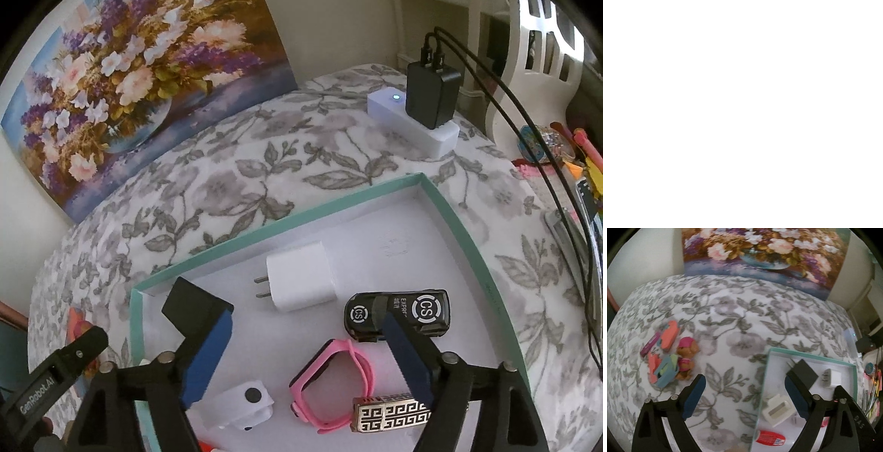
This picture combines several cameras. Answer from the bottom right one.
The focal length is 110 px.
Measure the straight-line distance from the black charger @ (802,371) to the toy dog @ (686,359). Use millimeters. 203 millimeters
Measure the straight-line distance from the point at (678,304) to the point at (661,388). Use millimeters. 227 millimeters
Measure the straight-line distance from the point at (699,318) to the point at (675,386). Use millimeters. 159 millimeters
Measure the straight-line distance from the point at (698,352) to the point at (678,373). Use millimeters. 59 millimeters
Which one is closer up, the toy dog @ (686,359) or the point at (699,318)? The toy dog @ (686,359)
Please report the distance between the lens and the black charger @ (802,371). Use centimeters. 16.4 centimeters
